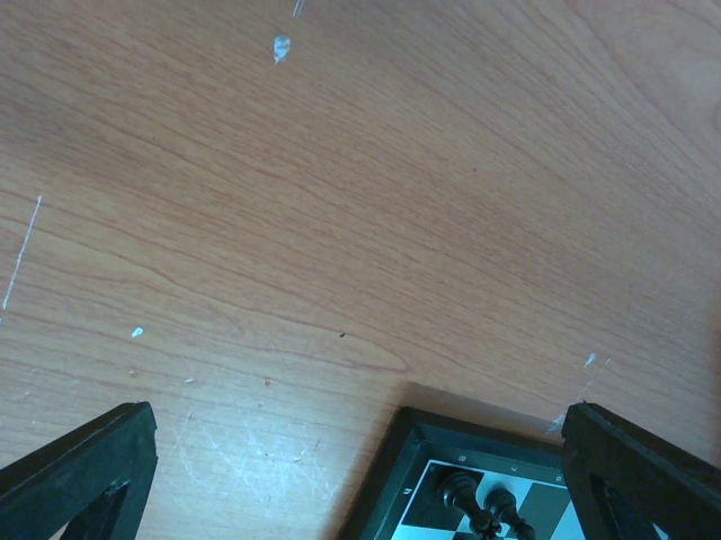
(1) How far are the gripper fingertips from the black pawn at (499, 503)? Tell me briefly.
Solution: Estimated at 14.2 centimeters.
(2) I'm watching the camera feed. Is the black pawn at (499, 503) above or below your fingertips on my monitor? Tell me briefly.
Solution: The black pawn at (499, 503) appears below the fingertips in the 2D image.
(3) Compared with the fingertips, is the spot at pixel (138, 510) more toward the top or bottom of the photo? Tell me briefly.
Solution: The spot at pixel (138, 510) is closer to the bottom edge than the fingertips.
